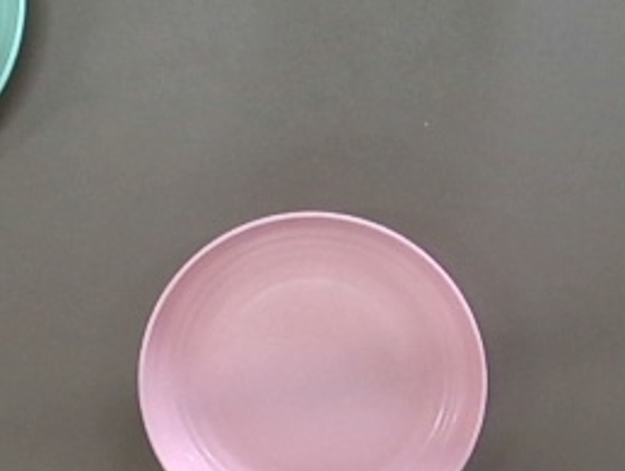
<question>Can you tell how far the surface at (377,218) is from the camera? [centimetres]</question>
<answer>approximately 54.3 cm</answer>
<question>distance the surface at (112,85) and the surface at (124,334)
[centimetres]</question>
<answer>approximately 14.3 cm</answer>
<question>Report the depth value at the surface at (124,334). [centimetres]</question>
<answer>approximately 55.1 cm</answer>
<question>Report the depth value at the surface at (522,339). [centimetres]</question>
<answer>approximately 54.4 cm</answer>
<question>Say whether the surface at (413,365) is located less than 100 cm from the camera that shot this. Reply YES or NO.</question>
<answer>YES</answer>
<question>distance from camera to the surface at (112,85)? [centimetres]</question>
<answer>approximately 54.2 cm</answer>
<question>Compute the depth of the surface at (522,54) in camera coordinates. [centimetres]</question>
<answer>approximately 53.3 cm</answer>
